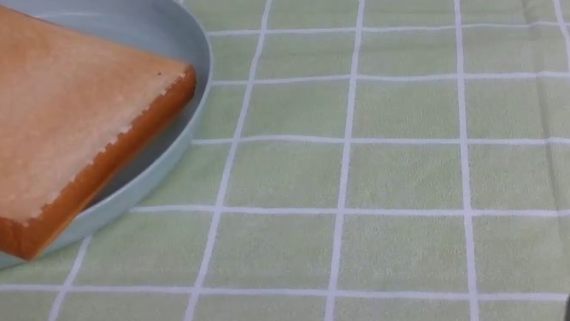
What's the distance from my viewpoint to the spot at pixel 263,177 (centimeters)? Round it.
Roughly 31 centimeters.
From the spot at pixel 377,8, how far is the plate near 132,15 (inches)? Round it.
I'd say 5 inches.
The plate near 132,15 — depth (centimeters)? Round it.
I'd estimate 40 centimeters.
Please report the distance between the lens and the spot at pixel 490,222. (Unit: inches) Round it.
Roughly 11 inches.
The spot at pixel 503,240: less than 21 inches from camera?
yes
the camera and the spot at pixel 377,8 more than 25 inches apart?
no
